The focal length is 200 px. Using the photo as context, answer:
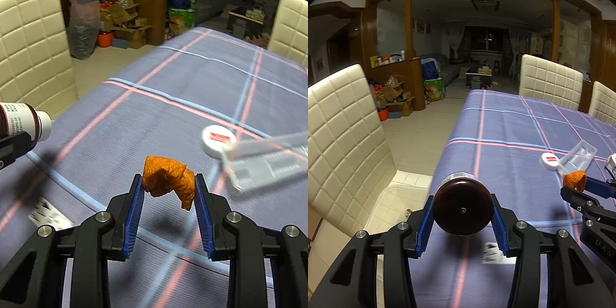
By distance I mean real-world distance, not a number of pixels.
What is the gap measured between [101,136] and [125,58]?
1.920m

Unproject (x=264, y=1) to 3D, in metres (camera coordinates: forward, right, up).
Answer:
(3.560, 3.059, 4.213)

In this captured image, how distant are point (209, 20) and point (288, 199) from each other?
3942 mm

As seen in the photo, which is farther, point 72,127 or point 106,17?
point 106,17

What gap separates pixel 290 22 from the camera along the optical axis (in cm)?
40.2

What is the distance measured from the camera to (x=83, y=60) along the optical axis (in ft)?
6.102

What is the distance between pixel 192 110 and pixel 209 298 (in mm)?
214

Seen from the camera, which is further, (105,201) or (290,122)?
(290,122)

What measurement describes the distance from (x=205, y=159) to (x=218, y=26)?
3.552 meters

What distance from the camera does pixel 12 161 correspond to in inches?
4.21

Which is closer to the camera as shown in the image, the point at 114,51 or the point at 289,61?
the point at 289,61

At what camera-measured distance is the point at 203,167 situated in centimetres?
19.3

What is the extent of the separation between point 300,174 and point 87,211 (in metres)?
0.237

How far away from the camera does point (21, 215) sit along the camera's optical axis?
0.153 meters

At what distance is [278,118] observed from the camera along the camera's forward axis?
0.801 ft

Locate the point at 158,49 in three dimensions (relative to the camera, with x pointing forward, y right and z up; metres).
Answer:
(0.358, 0.006, 0.211)

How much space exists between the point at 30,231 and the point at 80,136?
12.1 cm

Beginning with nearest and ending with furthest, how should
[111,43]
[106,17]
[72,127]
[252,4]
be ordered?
1. [72,127]
2. [106,17]
3. [111,43]
4. [252,4]

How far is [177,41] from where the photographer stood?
0.390 metres

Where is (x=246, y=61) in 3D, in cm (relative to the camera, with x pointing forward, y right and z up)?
(34.9, 19.7, 19.4)

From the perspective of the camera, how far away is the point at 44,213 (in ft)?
0.515

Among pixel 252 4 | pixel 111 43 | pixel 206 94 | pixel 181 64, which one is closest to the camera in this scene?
pixel 206 94

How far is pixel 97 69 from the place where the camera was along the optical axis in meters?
1.729
